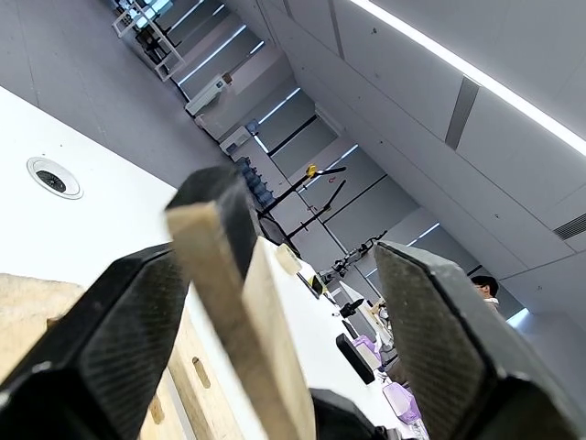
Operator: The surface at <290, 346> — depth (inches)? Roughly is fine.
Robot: 4in
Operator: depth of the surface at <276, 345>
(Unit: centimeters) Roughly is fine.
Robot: 8cm
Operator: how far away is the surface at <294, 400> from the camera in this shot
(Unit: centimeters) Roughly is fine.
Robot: 10cm
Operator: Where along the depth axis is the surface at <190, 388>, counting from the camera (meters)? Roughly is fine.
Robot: 0.26m
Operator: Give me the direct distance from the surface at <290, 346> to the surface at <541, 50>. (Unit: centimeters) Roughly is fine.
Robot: 271cm
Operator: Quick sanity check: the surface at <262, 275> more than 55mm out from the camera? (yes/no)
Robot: yes
